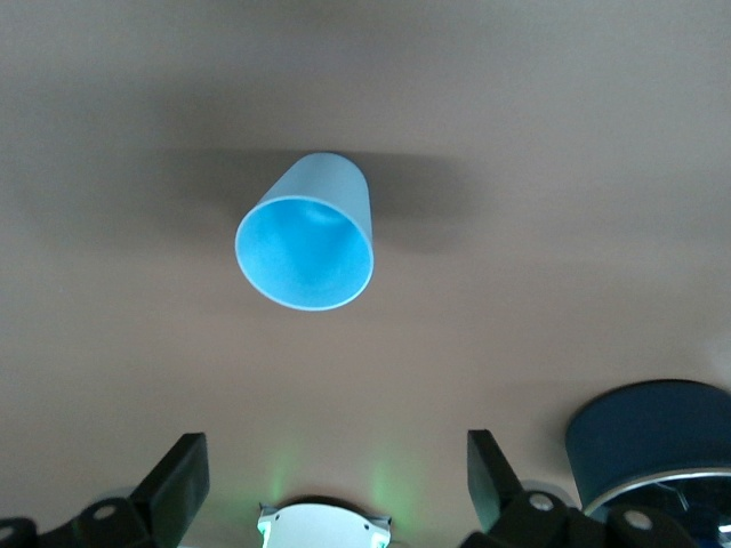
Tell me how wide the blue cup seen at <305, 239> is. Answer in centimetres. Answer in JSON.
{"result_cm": 7.6}
